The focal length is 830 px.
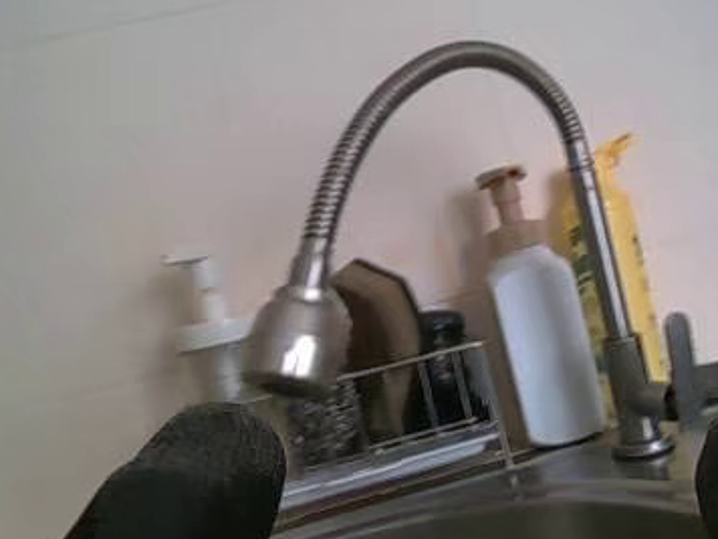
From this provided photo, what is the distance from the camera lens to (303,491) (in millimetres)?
505

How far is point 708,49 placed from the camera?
62.5 centimetres

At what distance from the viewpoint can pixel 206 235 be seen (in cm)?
58.1

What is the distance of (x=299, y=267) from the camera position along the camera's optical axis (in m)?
0.36

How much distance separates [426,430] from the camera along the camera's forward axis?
0.52 m

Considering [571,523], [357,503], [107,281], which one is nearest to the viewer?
[571,523]

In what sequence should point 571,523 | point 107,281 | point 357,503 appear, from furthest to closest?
point 107,281
point 357,503
point 571,523

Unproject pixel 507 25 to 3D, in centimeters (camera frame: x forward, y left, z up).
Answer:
(60.9, -10.8, 17.6)

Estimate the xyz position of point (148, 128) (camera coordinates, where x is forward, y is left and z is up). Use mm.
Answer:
(586, 141, 94)

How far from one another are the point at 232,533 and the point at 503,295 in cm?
46.4

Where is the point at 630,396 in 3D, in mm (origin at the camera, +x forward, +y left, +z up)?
(473, -161, -75)

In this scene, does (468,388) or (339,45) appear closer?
(468,388)

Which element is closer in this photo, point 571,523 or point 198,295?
point 571,523

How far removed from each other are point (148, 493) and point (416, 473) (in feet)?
1.50

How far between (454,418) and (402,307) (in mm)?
83

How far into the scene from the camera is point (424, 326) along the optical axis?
55.0 centimetres

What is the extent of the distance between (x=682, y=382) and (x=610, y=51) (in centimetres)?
28.2

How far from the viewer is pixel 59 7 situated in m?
0.59

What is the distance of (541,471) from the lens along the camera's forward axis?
0.50m

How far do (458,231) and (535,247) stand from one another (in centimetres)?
7.0

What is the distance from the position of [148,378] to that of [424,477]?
0.20 m

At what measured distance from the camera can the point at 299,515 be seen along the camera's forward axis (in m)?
0.51

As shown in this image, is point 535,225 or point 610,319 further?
point 535,225
